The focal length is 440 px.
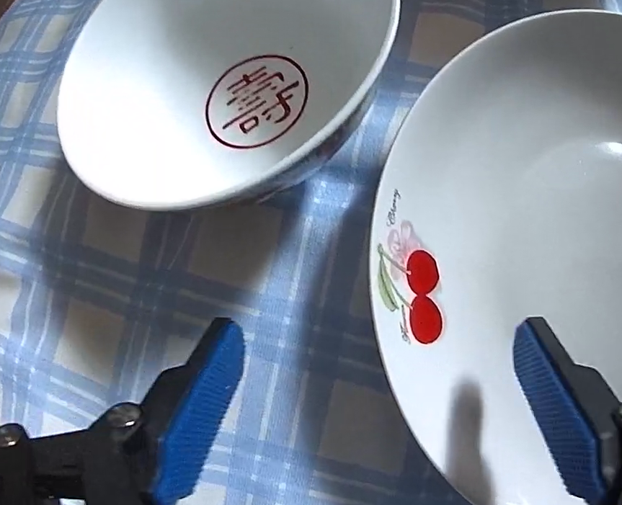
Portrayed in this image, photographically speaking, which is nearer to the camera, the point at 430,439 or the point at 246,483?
the point at 430,439

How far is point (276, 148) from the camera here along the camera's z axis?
0.147 meters

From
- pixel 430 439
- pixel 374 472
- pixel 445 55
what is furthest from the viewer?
pixel 445 55

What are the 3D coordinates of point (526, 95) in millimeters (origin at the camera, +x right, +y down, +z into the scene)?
(78, -57, 142)

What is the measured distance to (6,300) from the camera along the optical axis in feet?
0.543

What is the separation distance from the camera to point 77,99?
0.129 metres

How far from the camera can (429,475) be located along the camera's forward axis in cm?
13.1

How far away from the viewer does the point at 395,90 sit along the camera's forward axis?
0.506 feet

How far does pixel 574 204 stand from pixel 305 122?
9.9cm

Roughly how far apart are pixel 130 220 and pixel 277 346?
2.98 inches

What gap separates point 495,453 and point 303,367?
67 mm

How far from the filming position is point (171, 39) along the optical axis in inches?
5.98

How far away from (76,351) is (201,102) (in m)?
0.109

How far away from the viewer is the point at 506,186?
143 mm

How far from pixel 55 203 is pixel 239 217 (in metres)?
0.090

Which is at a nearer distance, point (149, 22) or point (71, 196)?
point (149, 22)

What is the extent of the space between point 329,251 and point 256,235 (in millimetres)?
25

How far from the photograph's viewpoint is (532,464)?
0.113m

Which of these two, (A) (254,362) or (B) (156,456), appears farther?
(A) (254,362)

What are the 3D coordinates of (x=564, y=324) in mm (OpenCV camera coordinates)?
(84, 26, 131)

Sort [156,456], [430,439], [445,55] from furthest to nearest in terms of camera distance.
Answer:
1. [445,55]
2. [430,439]
3. [156,456]

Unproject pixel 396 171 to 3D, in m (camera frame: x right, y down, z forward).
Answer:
(0.024, -0.023, 0.123)

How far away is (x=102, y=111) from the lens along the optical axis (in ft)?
0.445
